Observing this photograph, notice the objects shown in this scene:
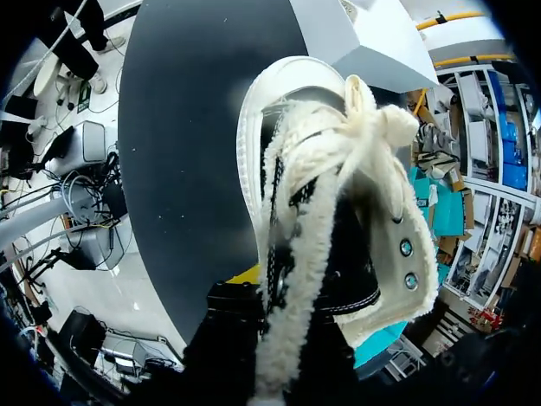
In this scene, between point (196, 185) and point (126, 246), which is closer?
point (196, 185)

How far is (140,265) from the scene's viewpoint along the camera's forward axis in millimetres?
956

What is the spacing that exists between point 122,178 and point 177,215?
0.408ft

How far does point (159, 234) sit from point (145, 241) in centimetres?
3.6

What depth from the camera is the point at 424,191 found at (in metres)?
0.925

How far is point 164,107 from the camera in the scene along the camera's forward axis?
23.3 centimetres

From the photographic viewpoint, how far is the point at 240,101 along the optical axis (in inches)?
10.41

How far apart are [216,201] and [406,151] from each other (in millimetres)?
496

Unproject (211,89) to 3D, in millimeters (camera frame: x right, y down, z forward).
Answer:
(-97, -186, 247)

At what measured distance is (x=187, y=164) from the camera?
266 millimetres

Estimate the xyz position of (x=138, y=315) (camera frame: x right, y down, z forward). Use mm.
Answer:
(-1126, 964, 1016)

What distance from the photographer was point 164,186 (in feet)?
0.860

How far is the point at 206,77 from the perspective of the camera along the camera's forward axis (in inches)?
9.40

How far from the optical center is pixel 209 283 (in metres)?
0.319

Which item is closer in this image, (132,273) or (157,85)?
(157,85)

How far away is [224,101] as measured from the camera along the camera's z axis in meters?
0.258

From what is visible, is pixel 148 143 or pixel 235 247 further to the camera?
pixel 235 247

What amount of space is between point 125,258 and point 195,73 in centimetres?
125.6

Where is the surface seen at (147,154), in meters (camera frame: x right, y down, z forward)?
(-0.202, -0.079, 0.243)

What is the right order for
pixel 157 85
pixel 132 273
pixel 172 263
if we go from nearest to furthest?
pixel 157 85 → pixel 172 263 → pixel 132 273

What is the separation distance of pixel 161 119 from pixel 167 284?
1.011 feet

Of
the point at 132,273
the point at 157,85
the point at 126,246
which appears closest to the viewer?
the point at 157,85

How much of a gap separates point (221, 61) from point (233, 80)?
0.150 feet
